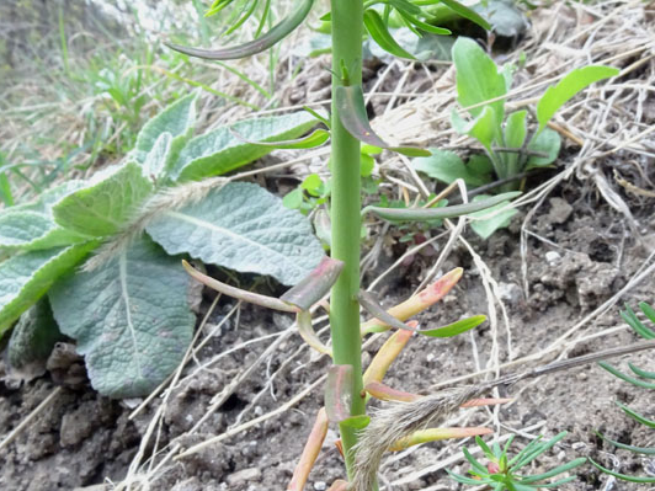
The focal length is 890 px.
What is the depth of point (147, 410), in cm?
33.8
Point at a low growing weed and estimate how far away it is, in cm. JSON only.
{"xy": [501, 124], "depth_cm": 37.4}
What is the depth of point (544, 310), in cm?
32.8
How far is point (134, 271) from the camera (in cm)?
37.2
